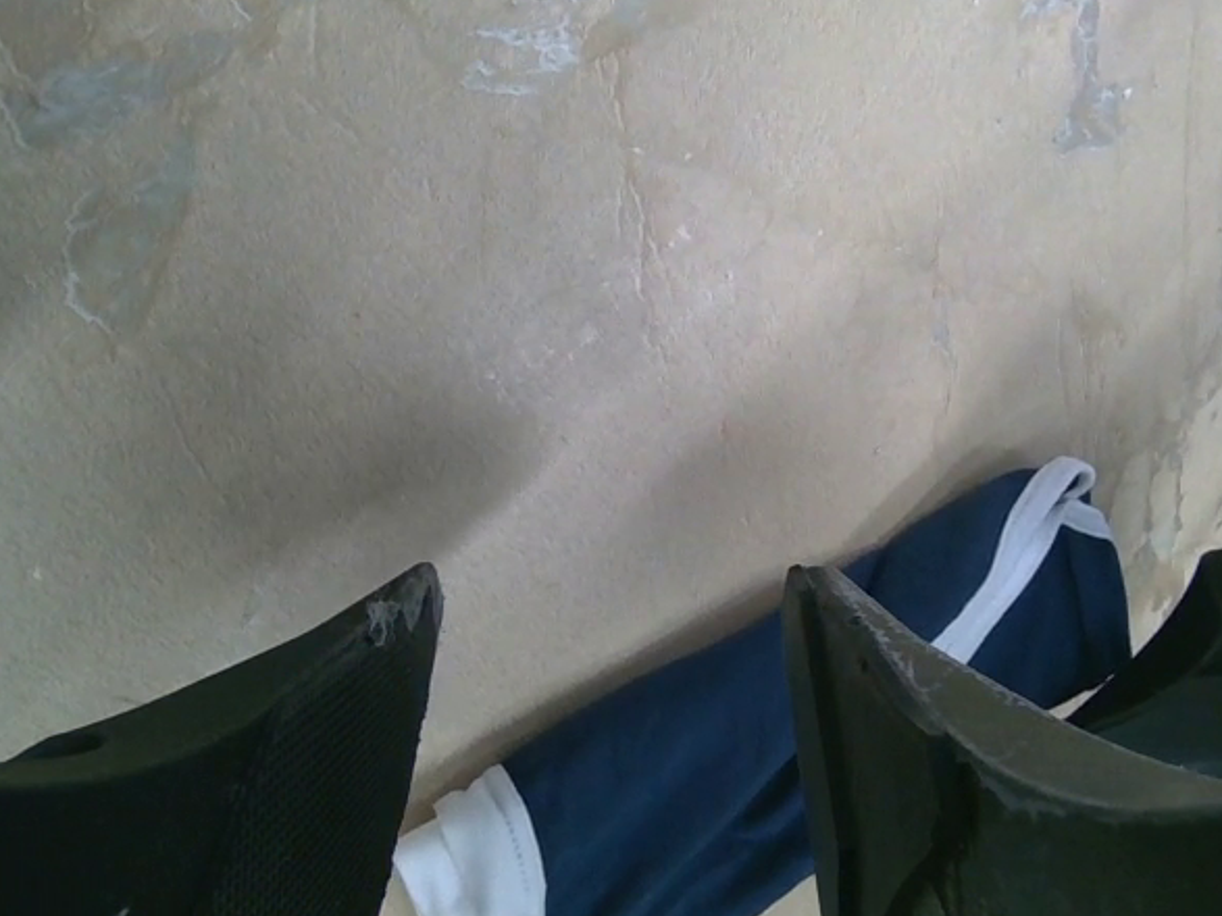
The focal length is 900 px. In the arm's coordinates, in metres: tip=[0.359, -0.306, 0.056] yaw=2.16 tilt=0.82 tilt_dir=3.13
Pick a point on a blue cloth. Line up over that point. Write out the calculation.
Blue cloth: at (654, 781)
Going straight down, the gripper lands at: (528, 523)
Gap right in the image ≈ 0.024 m
Gap up in the image ≈ -0.062 m
Image right, in the arm's axes = (cos(yaw), sin(yaw)) = (cos(2.16), sin(2.16)) = (-0.556, 0.831)
Image up, in the arm's axes = (-sin(yaw), cos(yaw)) = (-0.831, -0.556)
Move = gap right * image right + gap up * image up = 0.024 * (-0.556, 0.831) + (-0.062) * (-0.831, -0.556) = (0.038, 0.054) m
Target = tip + move = (0.359, -0.306) + (0.038, 0.054) = (0.397, -0.252) m
Length of the move = sqrt(0.038^2 + 0.054^2) = 0.066 m
Lined up before the move (within 0.02 m)? 0.066 >= 0.02, so no
